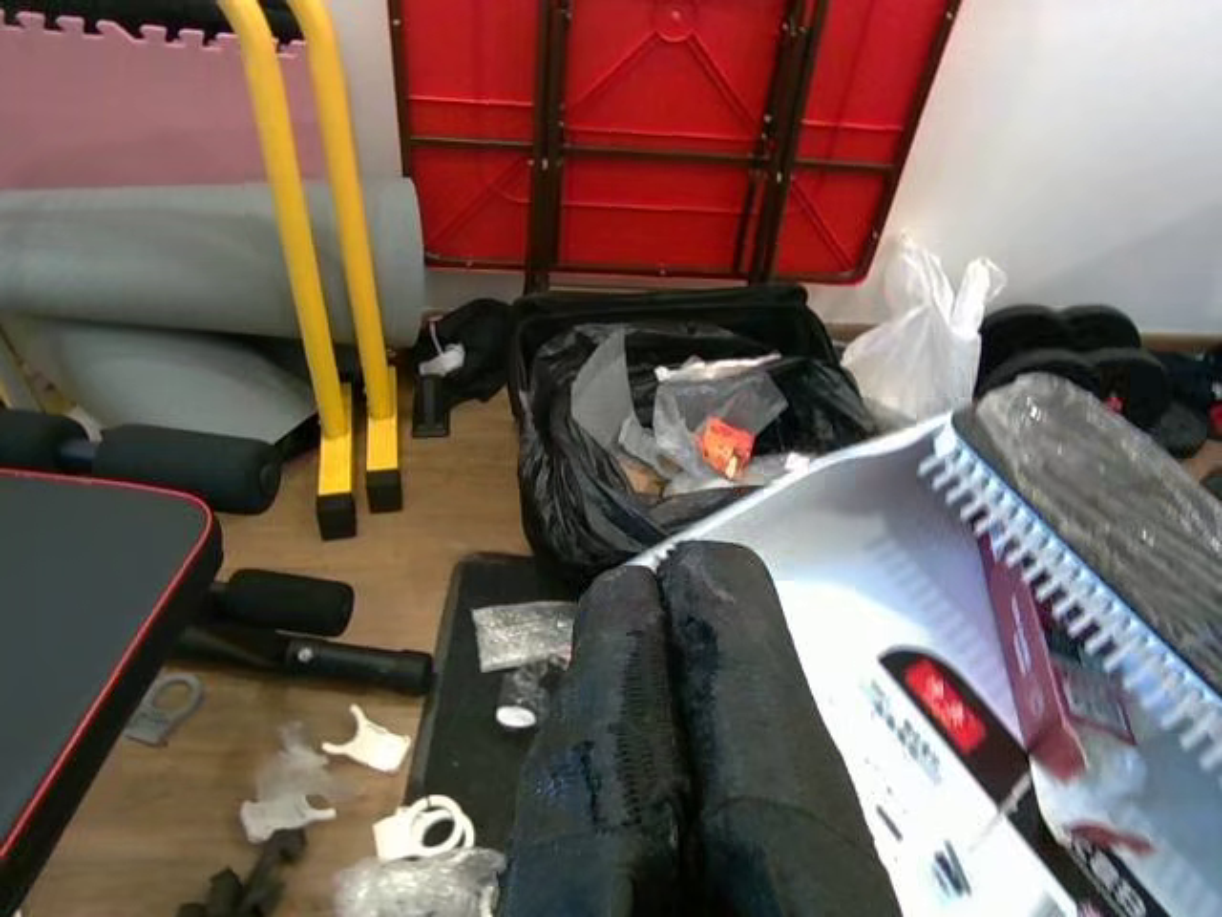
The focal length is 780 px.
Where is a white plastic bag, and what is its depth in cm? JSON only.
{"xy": [913, 363], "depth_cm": 136.1}
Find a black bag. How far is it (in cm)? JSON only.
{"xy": [587, 520], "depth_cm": 87.9}
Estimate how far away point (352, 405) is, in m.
1.30
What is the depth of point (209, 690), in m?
0.93
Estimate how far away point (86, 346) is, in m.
1.03
